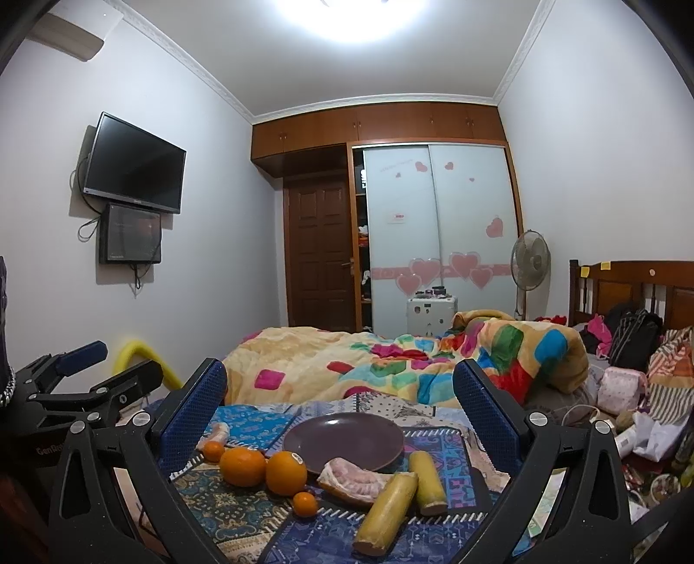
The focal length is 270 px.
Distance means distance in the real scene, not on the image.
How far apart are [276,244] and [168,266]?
1.731 meters

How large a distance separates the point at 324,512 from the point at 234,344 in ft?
6.909

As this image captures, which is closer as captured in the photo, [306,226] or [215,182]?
[215,182]

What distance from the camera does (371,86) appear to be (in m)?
1.951

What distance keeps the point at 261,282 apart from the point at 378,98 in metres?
2.215

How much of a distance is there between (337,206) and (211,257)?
1558 mm

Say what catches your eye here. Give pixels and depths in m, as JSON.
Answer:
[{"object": "empty purple plate", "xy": [343, 439], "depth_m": 0.405}]

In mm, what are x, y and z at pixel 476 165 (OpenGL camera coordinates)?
(1238, 1110, -2019)

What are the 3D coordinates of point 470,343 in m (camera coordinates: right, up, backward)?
(0.506, -0.216, -0.933)

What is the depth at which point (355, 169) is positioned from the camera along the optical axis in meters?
2.289

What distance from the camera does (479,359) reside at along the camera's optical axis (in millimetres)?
787

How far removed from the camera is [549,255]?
4.985 ft

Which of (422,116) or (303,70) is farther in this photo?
(422,116)

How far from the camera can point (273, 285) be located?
2990mm

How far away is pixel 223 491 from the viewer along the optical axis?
0.847ft

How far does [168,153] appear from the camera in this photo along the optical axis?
48.65 inches

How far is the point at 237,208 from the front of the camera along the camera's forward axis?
2248 mm

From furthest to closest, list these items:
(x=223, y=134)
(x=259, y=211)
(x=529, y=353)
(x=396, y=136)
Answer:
(x=259, y=211) > (x=396, y=136) > (x=223, y=134) > (x=529, y=353)
